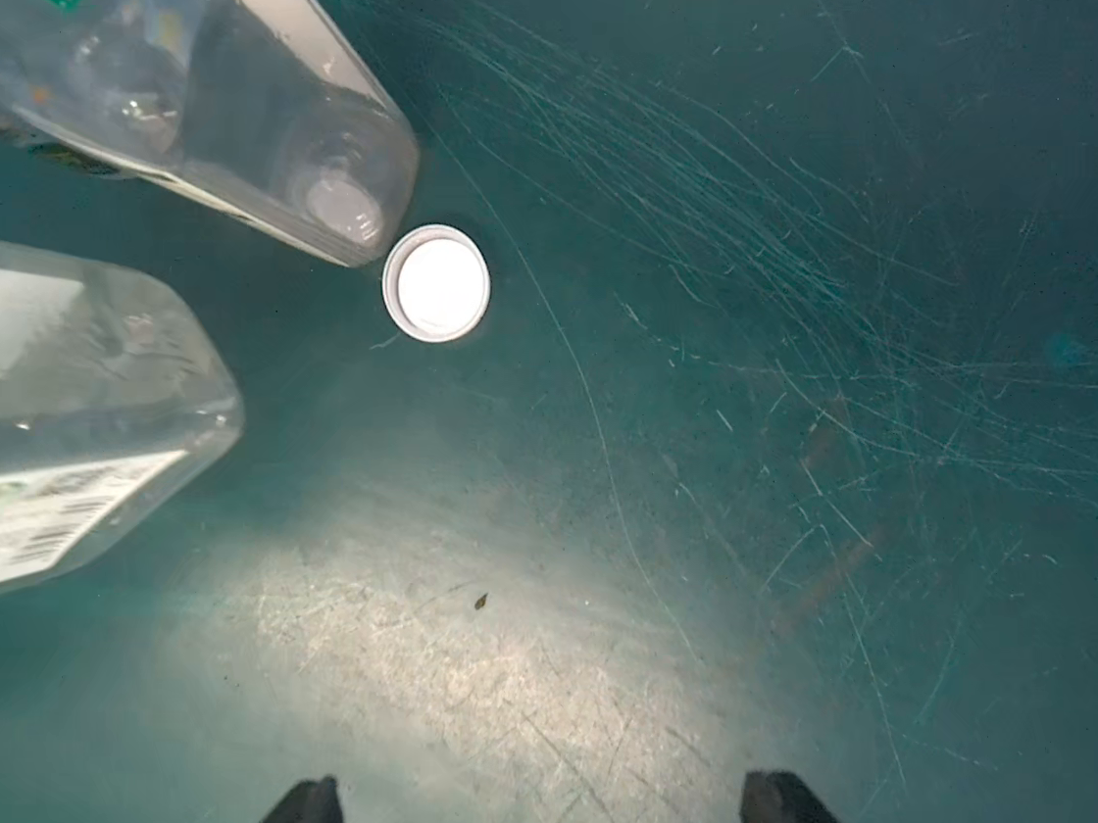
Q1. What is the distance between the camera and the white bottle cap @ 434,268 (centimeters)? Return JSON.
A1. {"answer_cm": 26.5}

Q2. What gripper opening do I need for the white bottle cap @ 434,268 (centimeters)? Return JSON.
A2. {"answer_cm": 4.3}

